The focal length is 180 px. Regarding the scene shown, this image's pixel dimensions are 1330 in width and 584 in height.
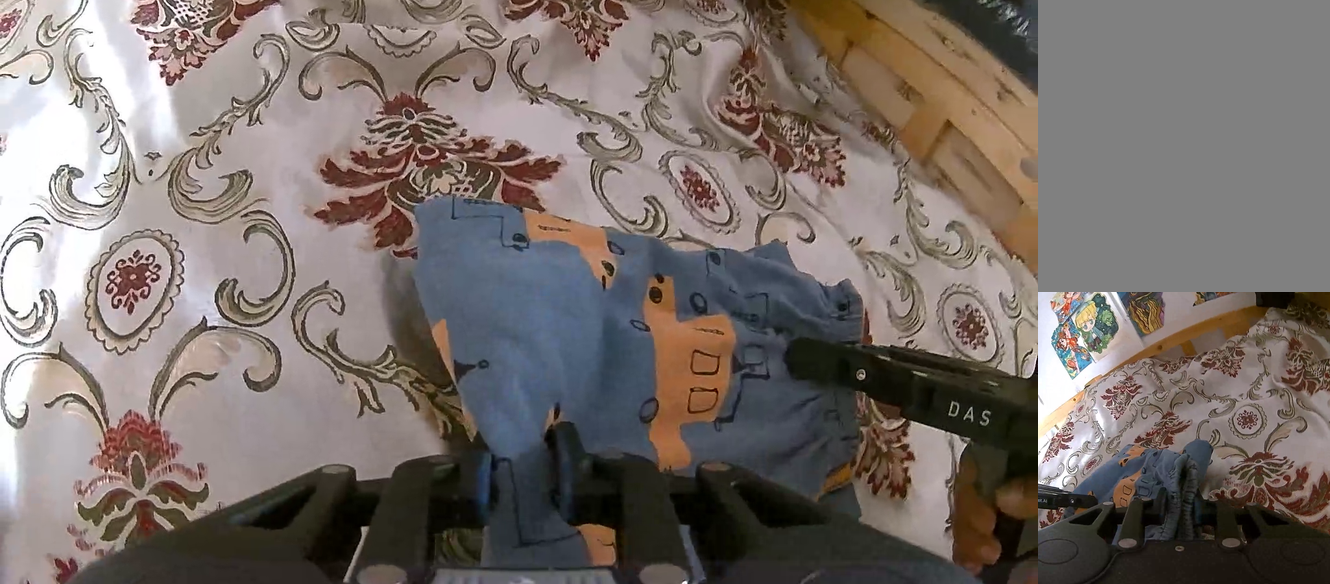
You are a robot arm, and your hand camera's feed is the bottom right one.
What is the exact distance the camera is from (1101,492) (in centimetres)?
21.6

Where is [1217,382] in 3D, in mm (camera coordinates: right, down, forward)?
(82, -137, 419)

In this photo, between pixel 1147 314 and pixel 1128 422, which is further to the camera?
pixel 1147 314

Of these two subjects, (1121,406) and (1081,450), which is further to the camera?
(1121,406)

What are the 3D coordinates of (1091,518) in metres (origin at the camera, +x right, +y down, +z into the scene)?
(-0.046, 0.039, 0.071)

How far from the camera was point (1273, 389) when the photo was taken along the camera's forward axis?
30.5 cm

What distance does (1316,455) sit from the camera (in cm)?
14.5

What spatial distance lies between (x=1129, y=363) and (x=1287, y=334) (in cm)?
68.7

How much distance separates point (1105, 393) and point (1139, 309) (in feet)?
1.479

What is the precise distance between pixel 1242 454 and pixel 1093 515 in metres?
0.202

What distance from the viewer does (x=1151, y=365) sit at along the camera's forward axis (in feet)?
2.166

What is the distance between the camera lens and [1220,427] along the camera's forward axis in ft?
0.952

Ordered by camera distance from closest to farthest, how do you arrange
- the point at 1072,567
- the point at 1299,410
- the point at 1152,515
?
the point at 1072,567 < the point at 1152,515 < the point at 1299,410

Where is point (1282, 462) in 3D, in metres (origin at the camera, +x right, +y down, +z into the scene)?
(0.107, 0.025, 0.171)

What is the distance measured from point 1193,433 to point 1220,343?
0.523 meters

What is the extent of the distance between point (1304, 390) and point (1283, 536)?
0.925 feet

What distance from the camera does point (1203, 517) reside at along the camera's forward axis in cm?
8.6

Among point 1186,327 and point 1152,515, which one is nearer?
point 1152,515

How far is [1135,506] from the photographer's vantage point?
0.083 m

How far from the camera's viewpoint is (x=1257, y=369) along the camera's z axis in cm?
38.2

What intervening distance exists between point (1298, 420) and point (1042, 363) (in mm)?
1451

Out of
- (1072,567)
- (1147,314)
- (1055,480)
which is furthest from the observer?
(1147,314)

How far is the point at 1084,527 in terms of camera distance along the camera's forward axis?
5.8 centimetres
